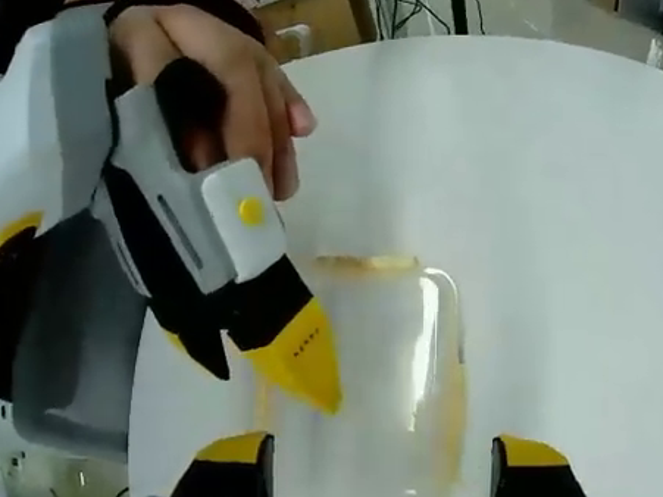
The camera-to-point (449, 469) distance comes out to 16.3 centimeters.
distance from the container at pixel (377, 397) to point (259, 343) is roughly 14.9 centimeters
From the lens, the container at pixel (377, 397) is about 20.8 centimeters away.
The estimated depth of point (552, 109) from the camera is 28.8 centimeters.
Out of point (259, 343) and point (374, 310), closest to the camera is point (259, 343).
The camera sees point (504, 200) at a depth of 25.0 centimeters.
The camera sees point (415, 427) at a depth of 18.8 centimeters.
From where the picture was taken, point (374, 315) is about 24.0 centimeters away.
